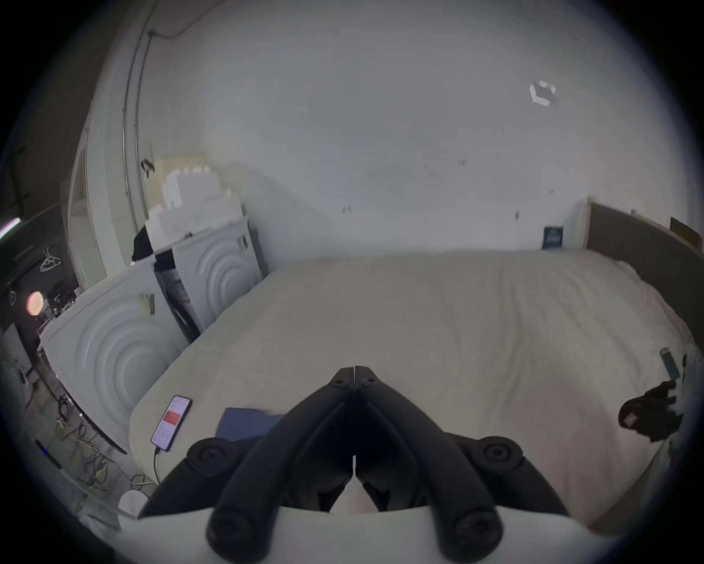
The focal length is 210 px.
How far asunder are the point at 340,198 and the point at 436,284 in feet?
2.323

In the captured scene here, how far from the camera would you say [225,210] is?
1.006 meters

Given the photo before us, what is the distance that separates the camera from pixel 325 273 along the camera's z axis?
969 millimetres

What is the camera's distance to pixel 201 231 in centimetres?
82.9

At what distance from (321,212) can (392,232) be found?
1.373ft

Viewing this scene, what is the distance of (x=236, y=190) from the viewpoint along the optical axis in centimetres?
118.2

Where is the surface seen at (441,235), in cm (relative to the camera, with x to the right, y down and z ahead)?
(49.1, -25.9, 106.3)

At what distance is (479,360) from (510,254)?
784 millimetres

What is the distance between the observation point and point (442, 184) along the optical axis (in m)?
0.947

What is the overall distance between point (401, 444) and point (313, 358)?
18.50 inches

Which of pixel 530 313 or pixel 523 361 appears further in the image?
pixel 530 313

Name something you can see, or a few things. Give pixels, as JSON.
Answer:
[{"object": "smartphone", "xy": [171, 422]}]

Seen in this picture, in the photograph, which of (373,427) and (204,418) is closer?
(373,427)

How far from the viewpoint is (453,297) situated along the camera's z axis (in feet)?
2.035

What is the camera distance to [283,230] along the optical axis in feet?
4.103

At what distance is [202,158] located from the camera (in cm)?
93.7

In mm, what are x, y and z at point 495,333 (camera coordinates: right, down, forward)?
(364, 129, 439)

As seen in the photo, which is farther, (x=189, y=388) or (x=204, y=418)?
(x=189, y=388)
